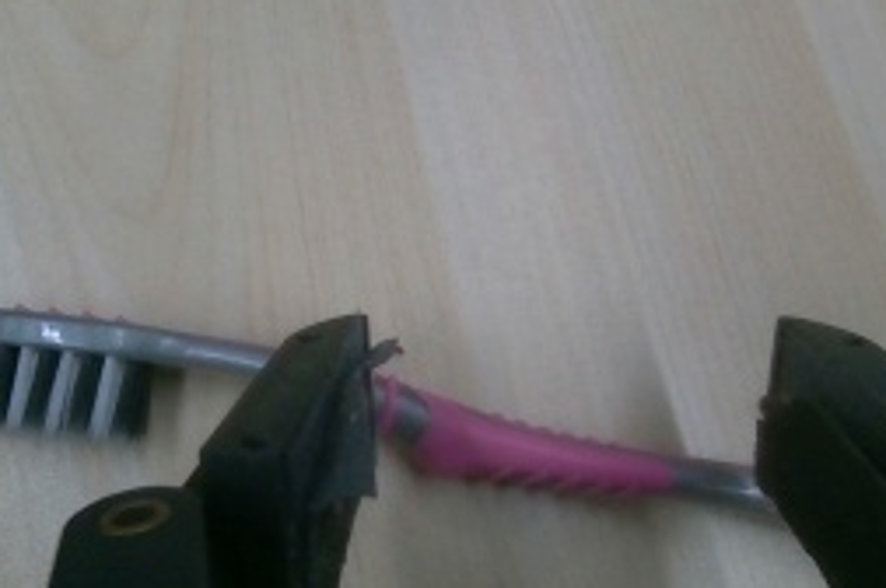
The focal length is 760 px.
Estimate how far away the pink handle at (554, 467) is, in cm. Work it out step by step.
Actual size ~ 3.6 cm
Opposite edges: (425, 431), (648, 493)
Size in the image = sqrt((648 - 425)**2 + (493 - 431)**2) = 231 px
Distance from the camera = focal length * actual size / size in the image = 760 * 3.6 / 231 = 11.8 cm
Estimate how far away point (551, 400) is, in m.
0.126
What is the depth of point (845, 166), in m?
0.145
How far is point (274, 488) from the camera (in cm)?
6.5
